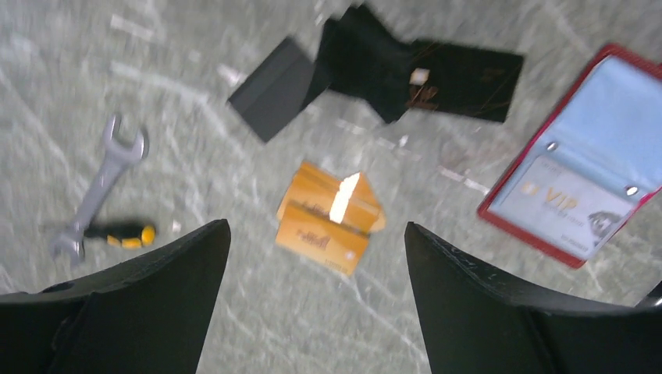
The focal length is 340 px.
Fill the blank with right or left so the sentence is correct for the camera view: 'The gripper is not to the ___ of the silver card located at <557, 204>.'
Answer:
right
If this photo were rotated 90 degrees counterclockwise, would the silver card located at <557, 204> end up nearer the top or bottom?
Answer:
top
